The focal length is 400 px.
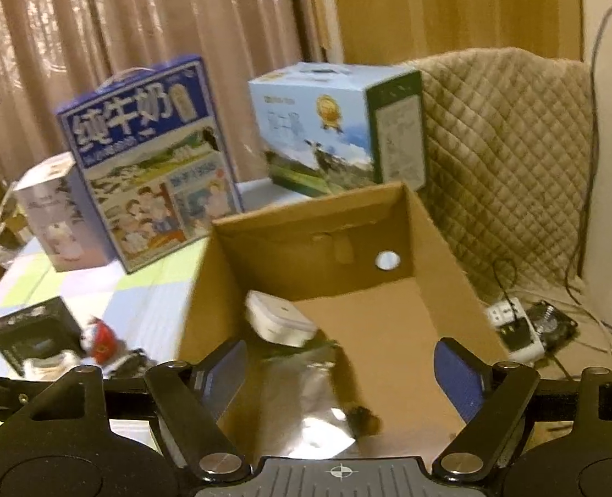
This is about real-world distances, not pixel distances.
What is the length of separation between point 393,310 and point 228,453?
1.324 feet

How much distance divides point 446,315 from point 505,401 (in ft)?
0.963

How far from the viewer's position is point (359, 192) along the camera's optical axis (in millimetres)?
418

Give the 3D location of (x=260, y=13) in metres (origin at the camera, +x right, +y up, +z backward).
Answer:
(-0.180, 0.859, -1.330)

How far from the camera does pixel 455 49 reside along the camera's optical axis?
25.90 inches

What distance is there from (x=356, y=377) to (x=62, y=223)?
1.769ft

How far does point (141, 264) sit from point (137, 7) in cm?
125.0

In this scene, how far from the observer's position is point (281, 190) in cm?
75.0

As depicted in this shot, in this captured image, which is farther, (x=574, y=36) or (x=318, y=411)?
(x=574, y=36)

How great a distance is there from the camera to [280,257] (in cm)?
45.7

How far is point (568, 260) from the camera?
2.613ft

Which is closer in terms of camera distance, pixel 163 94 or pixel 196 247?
pixel 163 94

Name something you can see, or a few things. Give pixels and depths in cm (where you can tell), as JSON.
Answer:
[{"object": "silver foil bag", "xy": [314, 394], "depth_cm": 31.1}, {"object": "white case", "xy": [279, 320], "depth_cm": 39.9}, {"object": "power strip", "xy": [501, 313]}]

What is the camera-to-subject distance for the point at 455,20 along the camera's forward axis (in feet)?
2.057

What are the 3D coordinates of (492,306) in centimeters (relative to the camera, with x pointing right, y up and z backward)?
(37.4, -11.9, -76.4)

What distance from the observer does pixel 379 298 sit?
1.542 feet

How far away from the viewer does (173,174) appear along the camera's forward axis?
0.596 m

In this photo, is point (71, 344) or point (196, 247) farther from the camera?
point (196, 247)
